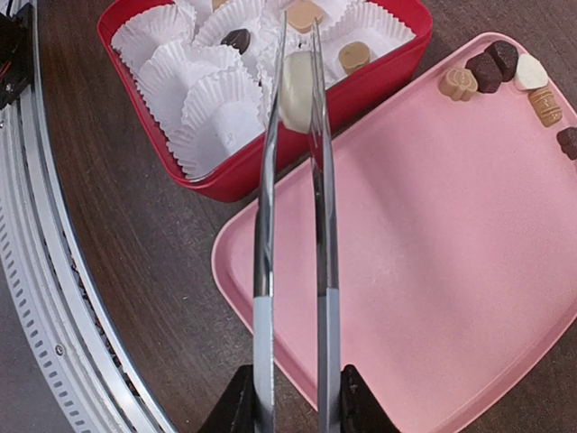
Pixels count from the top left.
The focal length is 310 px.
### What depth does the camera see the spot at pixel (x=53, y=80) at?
24.6 centimetres from the camera.

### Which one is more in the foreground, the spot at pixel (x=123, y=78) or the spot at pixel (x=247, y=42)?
the spot at pixel (x=123, y=78)

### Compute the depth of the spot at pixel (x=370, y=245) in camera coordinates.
19.2 centimetres, roughly.

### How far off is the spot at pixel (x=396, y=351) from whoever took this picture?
About 18.2 centimetres from the camera.

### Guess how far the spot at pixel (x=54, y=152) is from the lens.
About 23.4 centimetres from the camera.

